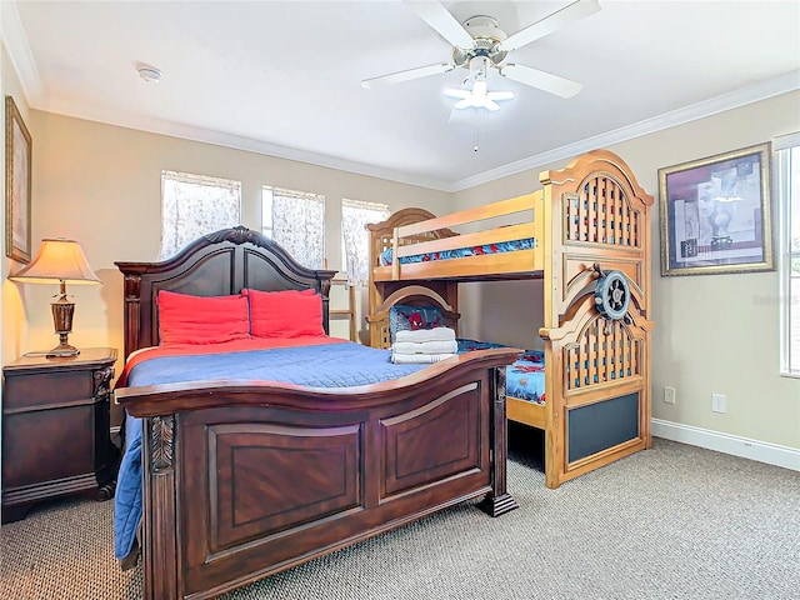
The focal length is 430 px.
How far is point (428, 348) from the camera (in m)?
2.219
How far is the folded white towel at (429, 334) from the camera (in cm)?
227.0
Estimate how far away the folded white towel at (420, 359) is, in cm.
217.0
